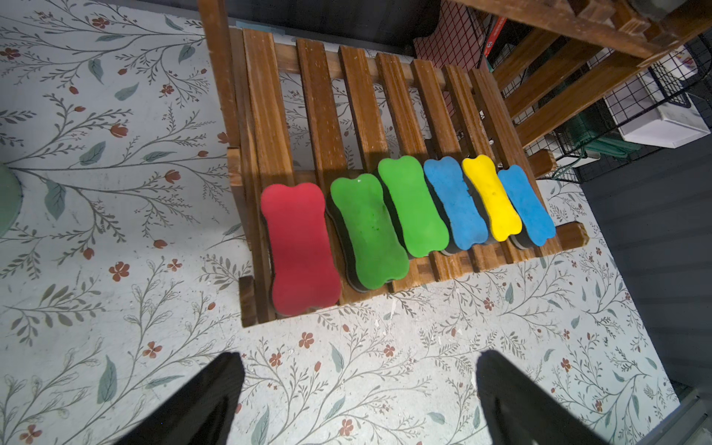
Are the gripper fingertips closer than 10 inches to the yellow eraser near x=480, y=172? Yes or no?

Yes

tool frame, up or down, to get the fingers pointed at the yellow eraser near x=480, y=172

Up

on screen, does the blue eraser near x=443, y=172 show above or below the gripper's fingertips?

Above

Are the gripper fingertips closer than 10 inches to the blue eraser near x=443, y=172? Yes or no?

Yes

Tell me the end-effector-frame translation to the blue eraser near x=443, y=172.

Right 2.7 inches, up 1.3 inches and forward 5.0 inches

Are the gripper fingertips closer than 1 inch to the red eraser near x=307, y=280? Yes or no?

No

